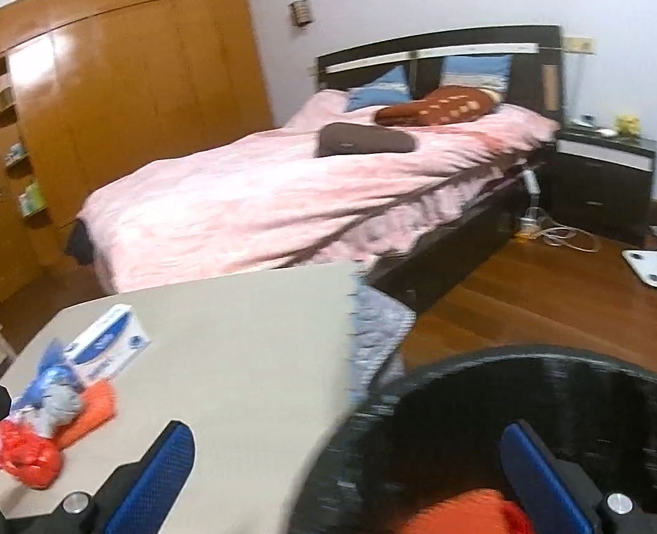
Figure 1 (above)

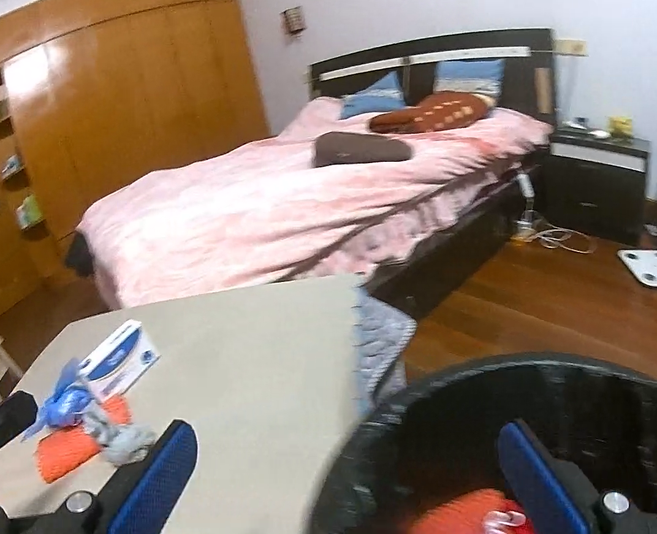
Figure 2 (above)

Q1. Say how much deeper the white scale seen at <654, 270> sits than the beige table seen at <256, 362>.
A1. 0.720 meters

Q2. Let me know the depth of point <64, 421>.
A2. 0.311 meters

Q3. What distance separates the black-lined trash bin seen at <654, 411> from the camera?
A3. 0.214 meters

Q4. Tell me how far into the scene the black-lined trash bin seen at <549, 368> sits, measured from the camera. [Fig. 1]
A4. 0.264 meters

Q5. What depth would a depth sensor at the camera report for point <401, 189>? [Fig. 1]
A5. 1.007 meters

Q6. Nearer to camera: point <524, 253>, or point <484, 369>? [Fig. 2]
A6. point <484, 369>

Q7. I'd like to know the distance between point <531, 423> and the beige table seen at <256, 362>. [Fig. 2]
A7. 0.286 meters

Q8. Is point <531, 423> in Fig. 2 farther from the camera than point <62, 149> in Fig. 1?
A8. no

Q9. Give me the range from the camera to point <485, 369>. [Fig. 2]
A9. 0.293 meters

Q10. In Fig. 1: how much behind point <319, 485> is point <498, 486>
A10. 0.077 meters

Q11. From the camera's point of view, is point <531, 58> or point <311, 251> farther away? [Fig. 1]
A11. point <531, 58>

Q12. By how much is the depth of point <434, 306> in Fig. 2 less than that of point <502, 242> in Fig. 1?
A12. 0.245 meters

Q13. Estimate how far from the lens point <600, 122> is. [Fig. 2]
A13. 1.478 meters

